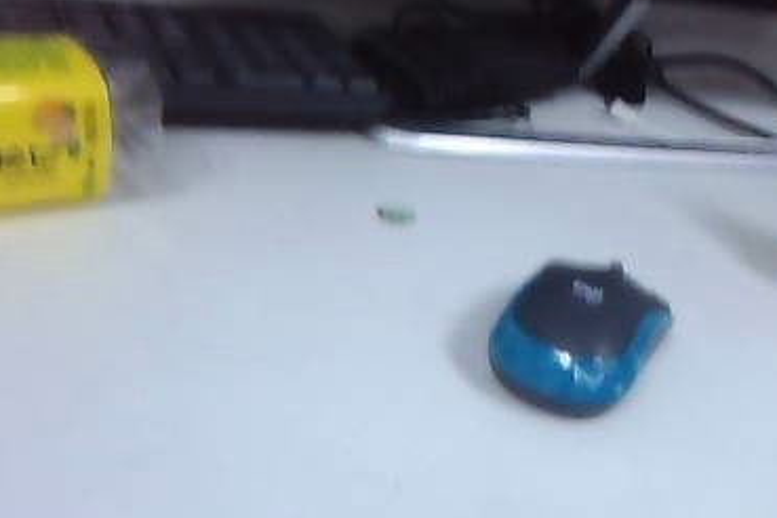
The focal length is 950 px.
Prompt: If the image is split into two equal columns numbered 0 and 1 from the right, which holds the keyboard at x=230, y=68, column 0 or column 1?
Options: column 1 | column 0
Response: column 1

Prompt: Would shoving the mouse leftward bring it closer to the middle of the picture?
Options: yes | no
Response: yes

Prompt: A person stands in front of the camera, facing it. Which of their hands, right or left, is farther from the keyboard at x=230, y=68?
Options: right | left
Response: left

